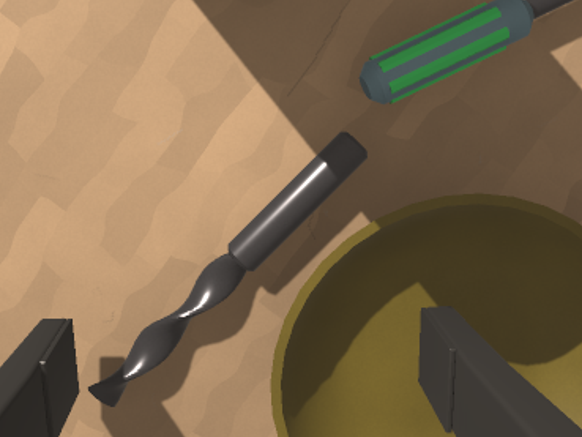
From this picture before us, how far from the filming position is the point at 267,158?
178 millimetres

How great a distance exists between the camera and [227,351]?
0.629 ft

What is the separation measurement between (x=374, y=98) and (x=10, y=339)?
136 millimetres

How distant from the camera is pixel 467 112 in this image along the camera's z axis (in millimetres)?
183

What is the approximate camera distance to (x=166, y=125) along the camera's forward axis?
0.564ft

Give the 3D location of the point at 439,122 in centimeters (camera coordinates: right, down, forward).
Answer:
(4.6, -3.0, 18.2)

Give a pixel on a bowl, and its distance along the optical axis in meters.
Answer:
(369,360), 0.194 meters

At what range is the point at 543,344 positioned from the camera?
0.652ft

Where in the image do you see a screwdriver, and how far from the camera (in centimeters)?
(518, 14), 16.4 centimeters

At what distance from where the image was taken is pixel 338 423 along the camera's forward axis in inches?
7.61

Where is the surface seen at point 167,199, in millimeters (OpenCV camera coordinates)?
(-38, -6, 177)

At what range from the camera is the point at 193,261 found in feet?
0.600

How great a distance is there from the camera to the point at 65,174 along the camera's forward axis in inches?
6.75
